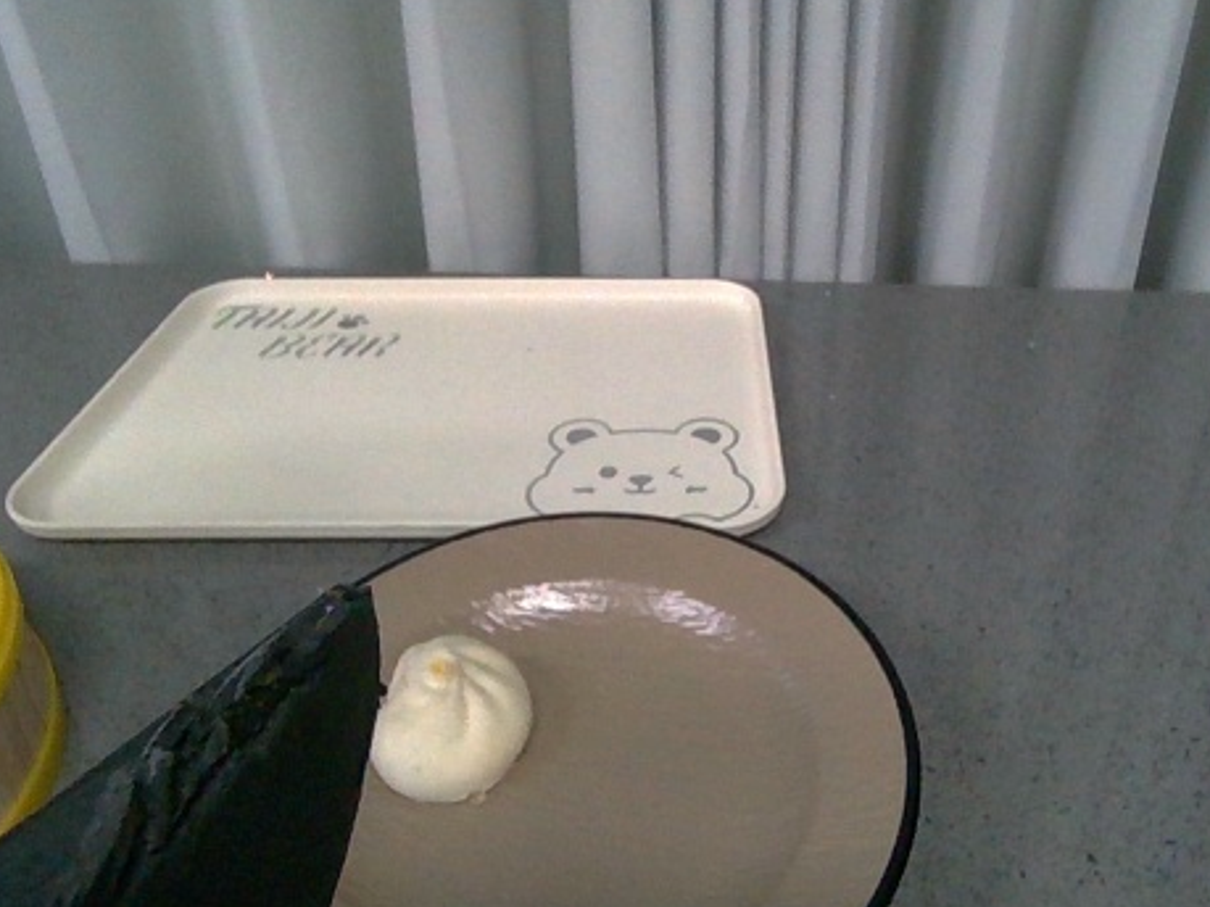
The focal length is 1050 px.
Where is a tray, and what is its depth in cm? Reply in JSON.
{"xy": [288, 409], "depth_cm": 58.9}
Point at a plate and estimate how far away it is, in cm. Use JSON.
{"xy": [691, 834], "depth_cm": 33.9}
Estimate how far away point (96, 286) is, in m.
0.739
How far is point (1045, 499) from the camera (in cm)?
52.5
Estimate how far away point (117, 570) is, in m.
0.470
